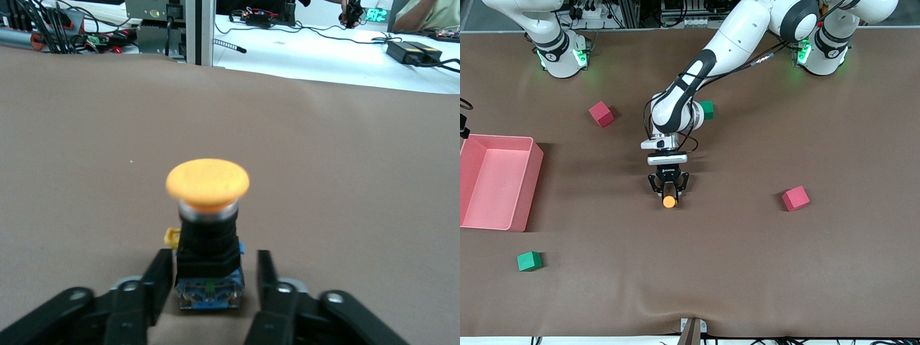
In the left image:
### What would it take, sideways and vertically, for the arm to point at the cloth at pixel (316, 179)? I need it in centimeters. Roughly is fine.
9 cm right, then 5 cm up

